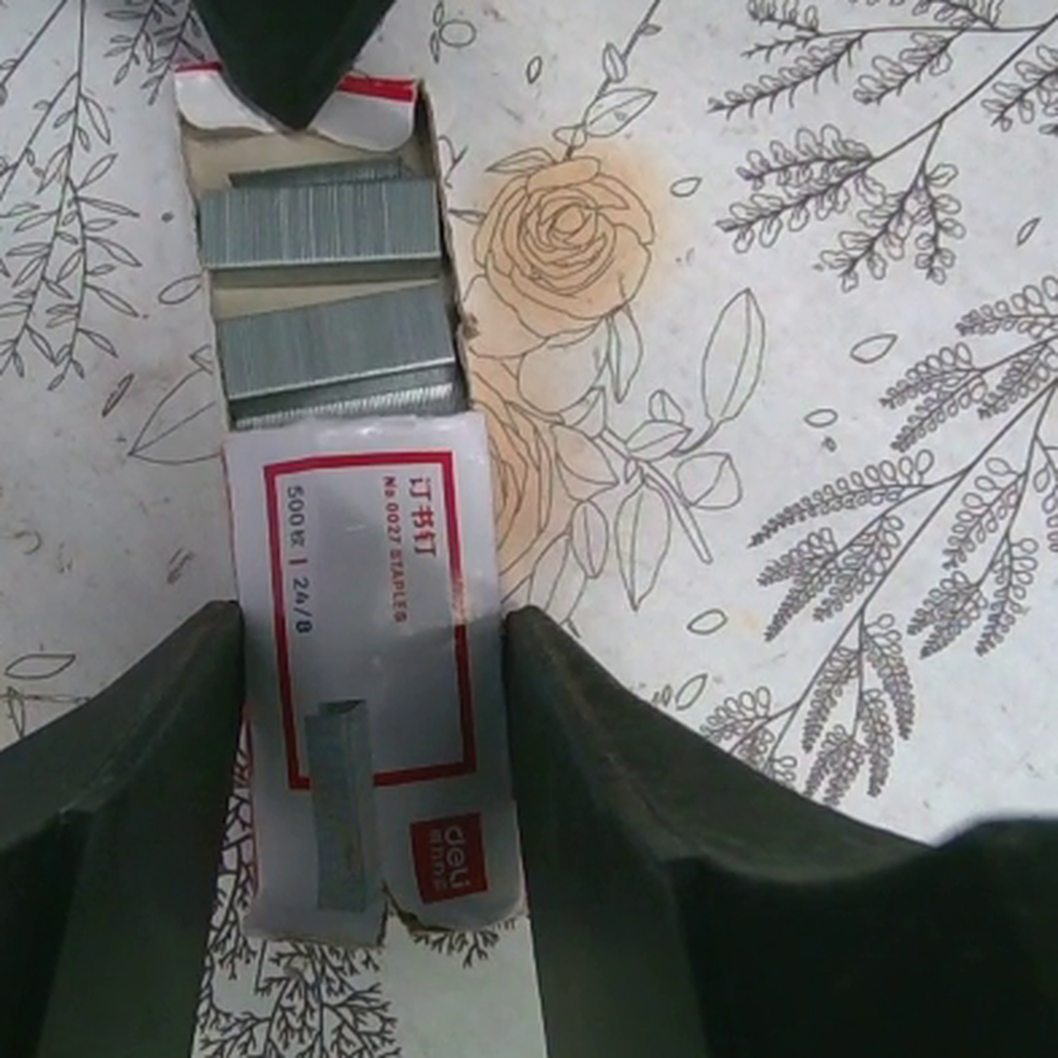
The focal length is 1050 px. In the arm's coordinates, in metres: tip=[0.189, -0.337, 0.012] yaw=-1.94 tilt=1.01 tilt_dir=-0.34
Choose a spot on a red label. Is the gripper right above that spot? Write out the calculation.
Red label: pixel (453, 841)
Spot straight below the gripper: (369, 629)
Offset right in the image: about 0.011 m
Offset up in the image: about -0.029 m
Image right, in the arm's axes = (cos(yaw), sin(yaw)) = (cos(-1.94), sin(-1.94)) = (-0.361, -0.933)
Image up, in the arm's axes = (-sin(yaw), cos(yaw)) = (0.933, -0.361)
Move = offset right * image right + offset up * image up = 0.011 * (-0.361, -0.933) + (-0.029) * (0.933, -0.361) = (-0.031, 0.000) m
Goal = tip + move = (0.189, -0.337) + (-0.031, 0.000) = (0.158, -0.337) m
Distance to move = sqrt((-0.031)^2 + 0.000^2) = 0.031 m
Lined up (within 0.02 m)? 0.031 >= 0.02, so no
